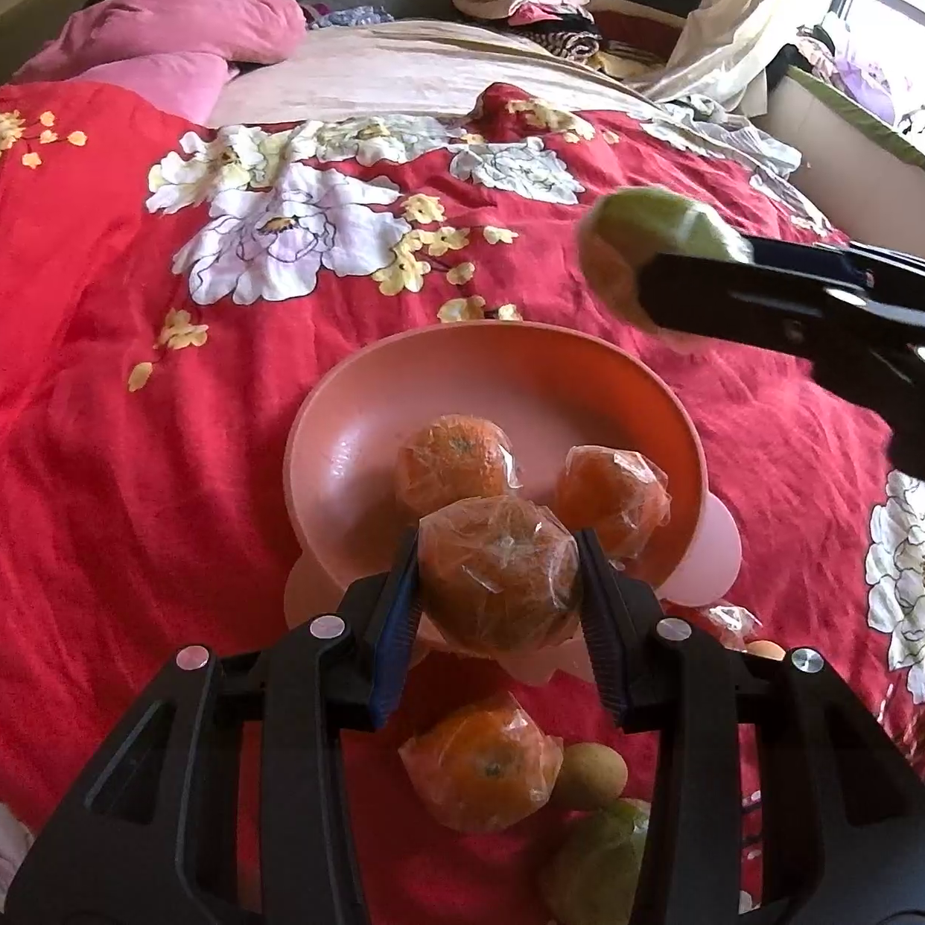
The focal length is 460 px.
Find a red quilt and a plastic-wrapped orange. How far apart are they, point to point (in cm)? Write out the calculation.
Red quilt: pixel (132, 291), depth ≈ 20.2 cm
Plastic-wrapped orange: pixel (611, 492), depth ≈ 14.4 cm
Difference across the image ≈ 27.8 cm
Depth difference = 20.2 - 14.4 = 5.8 cm
Straight-line distance = √(difference across the image² + depth difference²) = √(27.8² + 5.8²) = 28.4 cm
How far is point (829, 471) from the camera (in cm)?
18.7
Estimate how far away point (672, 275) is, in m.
0.095
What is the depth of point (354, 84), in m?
0.502
